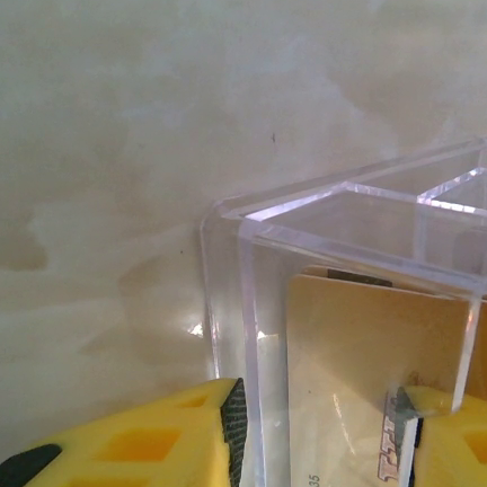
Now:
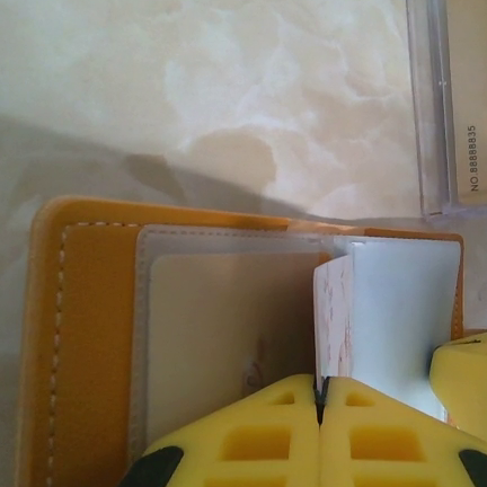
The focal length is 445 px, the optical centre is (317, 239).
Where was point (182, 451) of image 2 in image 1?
on the gripper
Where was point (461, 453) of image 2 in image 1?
on the gripper
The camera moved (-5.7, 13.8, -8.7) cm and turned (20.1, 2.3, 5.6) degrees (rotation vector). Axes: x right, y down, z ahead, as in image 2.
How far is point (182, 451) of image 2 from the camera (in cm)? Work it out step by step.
Same point in image 1: it moves with the camera, so can't triangulate
Estimated depth ≈ 6.3 cm
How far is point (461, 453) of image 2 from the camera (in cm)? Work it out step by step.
Same point in image 1: it moves with the camera, so can't triangulate
Estimated depth ≈ 6.2 cm
